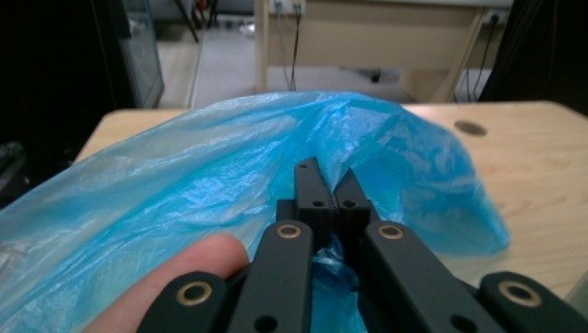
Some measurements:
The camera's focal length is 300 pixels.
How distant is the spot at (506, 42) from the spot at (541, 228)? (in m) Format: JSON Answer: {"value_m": 1.38}
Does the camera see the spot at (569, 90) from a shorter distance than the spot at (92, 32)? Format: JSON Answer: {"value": false}
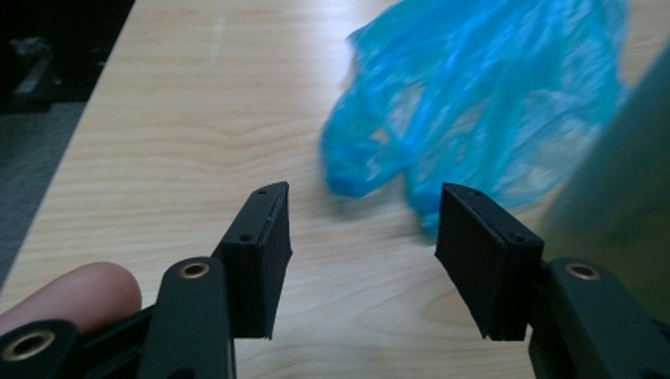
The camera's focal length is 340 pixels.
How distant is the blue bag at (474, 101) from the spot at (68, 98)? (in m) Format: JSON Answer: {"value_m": 1.40}
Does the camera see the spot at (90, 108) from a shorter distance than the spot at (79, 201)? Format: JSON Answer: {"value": false}
